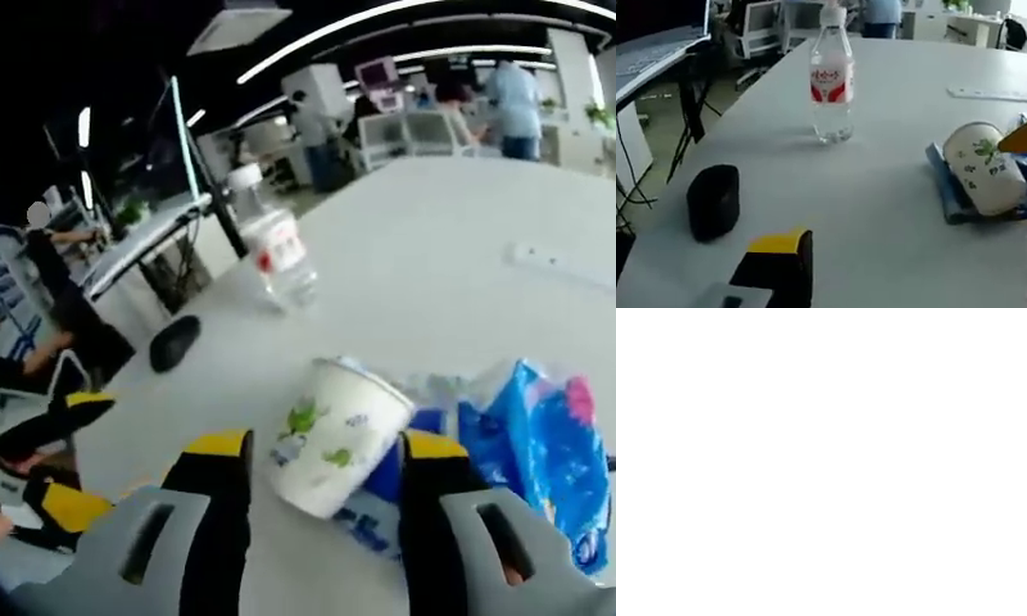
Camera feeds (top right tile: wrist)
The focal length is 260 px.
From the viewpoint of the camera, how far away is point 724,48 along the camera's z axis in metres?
2.97

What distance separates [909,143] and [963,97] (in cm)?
22.3

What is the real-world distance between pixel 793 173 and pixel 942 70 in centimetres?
51.2

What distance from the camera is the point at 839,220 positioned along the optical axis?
24.6cm

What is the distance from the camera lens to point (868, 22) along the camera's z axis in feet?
7.84

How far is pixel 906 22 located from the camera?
2.79 m

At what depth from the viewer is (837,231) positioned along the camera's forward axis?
23.5 centimetres

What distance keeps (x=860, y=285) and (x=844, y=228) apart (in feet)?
0.20

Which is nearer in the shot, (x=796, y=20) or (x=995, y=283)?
(x=995, y=283)

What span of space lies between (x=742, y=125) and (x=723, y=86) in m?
2.74

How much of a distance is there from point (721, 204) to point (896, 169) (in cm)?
20.4

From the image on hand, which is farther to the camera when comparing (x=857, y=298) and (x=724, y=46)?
(x=724, y=46)

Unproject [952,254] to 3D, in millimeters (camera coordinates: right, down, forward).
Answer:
(107, 93, 192)

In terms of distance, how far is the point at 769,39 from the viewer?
2.44 meters

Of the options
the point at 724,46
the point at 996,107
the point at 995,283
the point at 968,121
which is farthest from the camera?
the point at 724,46

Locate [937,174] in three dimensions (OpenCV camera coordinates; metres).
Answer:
(0.132, 0.026, 0.270)

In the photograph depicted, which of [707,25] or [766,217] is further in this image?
[707,25]

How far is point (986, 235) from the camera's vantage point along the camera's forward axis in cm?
19.8

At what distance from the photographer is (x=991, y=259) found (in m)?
0.18

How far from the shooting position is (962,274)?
17.3 cm

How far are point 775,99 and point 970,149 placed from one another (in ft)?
1.25

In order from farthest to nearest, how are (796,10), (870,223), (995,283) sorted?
(796,10), (870,223), (995,283)

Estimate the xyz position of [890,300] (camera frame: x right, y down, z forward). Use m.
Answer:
(0.043, 0.115, 0.171)
